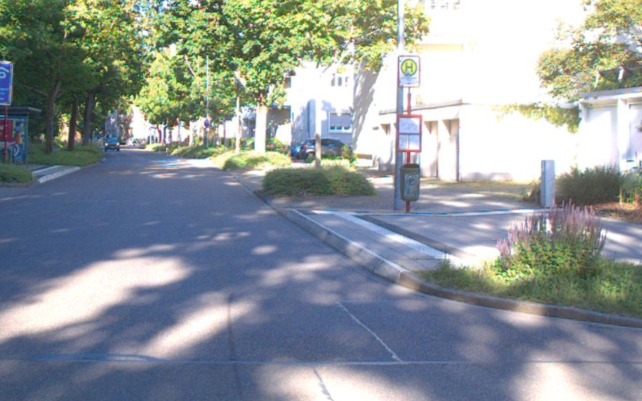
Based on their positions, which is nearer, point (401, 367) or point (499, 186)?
point (401, 367)

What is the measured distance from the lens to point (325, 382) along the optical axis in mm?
7287

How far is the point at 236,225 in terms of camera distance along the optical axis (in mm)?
19871

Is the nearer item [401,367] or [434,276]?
[401,367]

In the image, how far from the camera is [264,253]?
14984 millimetres

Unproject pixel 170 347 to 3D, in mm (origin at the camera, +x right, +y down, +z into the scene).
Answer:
(-1106, 1029, 8300)

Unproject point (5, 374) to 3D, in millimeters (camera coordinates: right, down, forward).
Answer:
(-2051, 1086, 7274)

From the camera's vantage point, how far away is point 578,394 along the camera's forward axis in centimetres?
715

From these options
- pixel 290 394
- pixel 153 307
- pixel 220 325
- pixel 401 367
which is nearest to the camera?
pixel 290 394

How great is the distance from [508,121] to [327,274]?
2356 centimetres

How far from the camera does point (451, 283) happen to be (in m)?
11.8

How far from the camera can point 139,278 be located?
39.2ft

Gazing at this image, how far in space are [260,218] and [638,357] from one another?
13678 mm

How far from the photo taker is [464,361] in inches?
321

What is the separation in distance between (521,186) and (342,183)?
4961mm

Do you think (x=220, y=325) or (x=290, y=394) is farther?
(x=220, y=325)

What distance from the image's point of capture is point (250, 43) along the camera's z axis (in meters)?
51.7

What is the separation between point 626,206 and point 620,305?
11.6m

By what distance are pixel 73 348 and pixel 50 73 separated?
50.6 m

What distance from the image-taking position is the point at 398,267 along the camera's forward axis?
1275cm

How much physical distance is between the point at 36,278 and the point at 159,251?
10.8 feet

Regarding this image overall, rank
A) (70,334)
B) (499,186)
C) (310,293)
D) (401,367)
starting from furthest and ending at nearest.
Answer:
(499,186)
(310,293)
(70,334)
(401,367)

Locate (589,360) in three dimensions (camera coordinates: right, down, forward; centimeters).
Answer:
(189, 107, 833)
